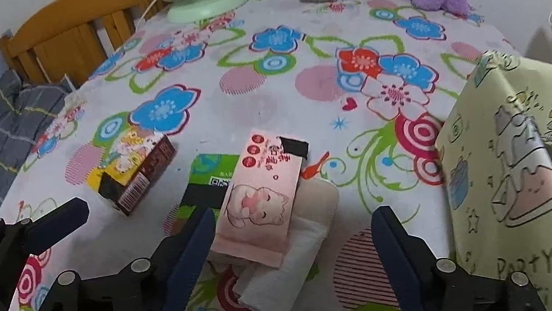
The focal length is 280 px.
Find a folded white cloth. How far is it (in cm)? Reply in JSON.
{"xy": [295, 262], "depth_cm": 13.8}
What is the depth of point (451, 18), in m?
0.388
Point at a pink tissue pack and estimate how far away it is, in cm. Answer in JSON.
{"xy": [259, 200], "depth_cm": 15.3}
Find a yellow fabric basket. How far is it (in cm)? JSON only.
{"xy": [518, 191], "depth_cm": 8.2}
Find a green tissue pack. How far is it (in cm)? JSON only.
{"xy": [206, 182], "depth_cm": 17.3}
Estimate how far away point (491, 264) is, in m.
0.092
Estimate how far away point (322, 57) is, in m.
0.307
